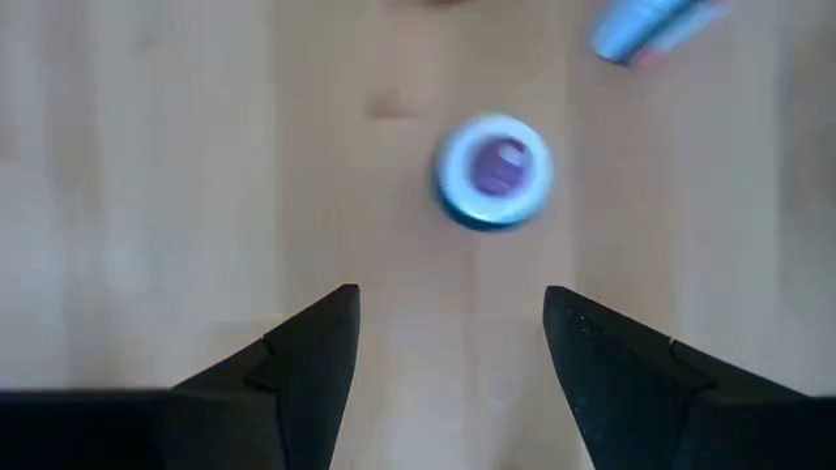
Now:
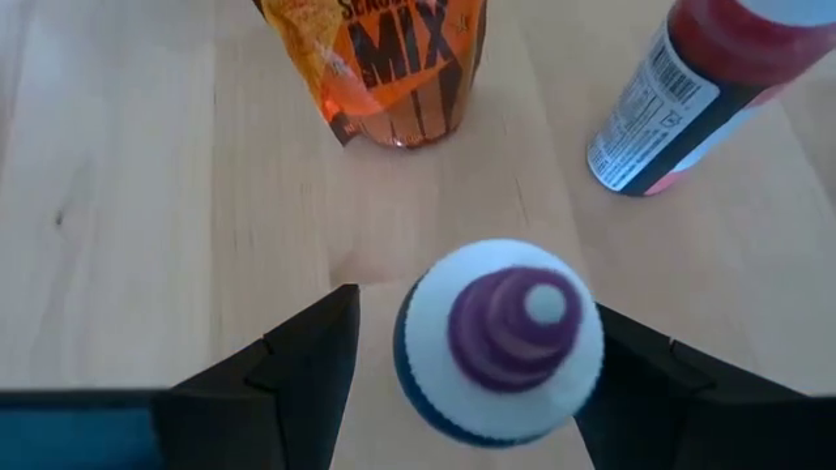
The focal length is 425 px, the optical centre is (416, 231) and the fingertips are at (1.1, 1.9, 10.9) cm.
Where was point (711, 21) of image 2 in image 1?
out of view
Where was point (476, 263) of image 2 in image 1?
[480, 128]
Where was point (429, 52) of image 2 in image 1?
out of view
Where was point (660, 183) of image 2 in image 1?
[641, 55]
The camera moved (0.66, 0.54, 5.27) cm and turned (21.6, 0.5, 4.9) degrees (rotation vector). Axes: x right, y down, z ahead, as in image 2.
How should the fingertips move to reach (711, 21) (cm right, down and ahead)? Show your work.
In image 1: out of view, so can't triangulate
Estimated depth ~ 9.4 cm
Right of the camera = (x - centre x) * depth / focal length = (711 - 416) * 9.4 / 425 = 6.5 cm
Down from the camera = (y - centre y) * depth / focal length = (21 - 231) * 9.4 / 425 = -4.6 cm
Offset = (right, down, depth) - fingertips = (6.5, -4.6, 9.4) - (1.1, 1.9, 10.9) = (5.4, -6.5, -1.5) cm
Is that point where the fingertips would close? no
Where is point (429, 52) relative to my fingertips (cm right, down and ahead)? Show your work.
In image 1: out of view, so can't triangulate
Estimated depth ~ 13.9 cm
Right of the camera = (x - centre x) * depth / focal length = (429 - 416) * 13.9 / 425 = 0.4 cm
Down from the camera = (y - centre y) * depth / focal length = (52 - 231) * 13.9 / 425 = -5.9 cm
Offset = (right, down, depth) - fingertips = (0.4, -5.9, 13.9) - (1.1, 1.9, 10.9) = (-0.7, -7.8, 3.0) cm
Is that point where the fingertips would close? no
